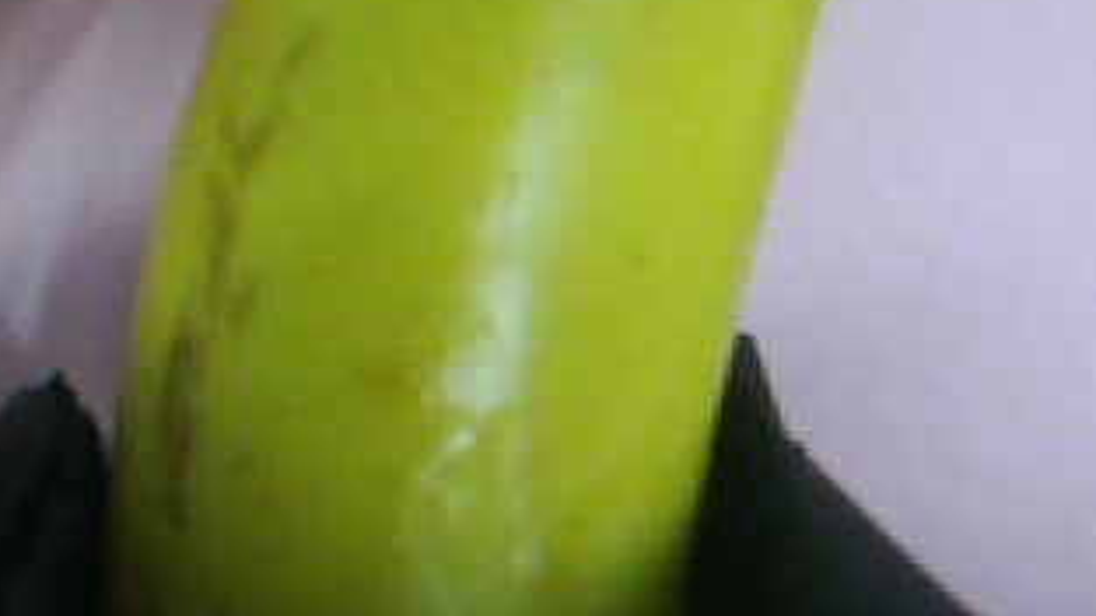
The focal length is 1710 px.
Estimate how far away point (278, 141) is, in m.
0.104
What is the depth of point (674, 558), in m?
0.110
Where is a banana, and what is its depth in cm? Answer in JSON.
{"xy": [477, 155], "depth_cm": 10.2}
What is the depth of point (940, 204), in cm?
14.9
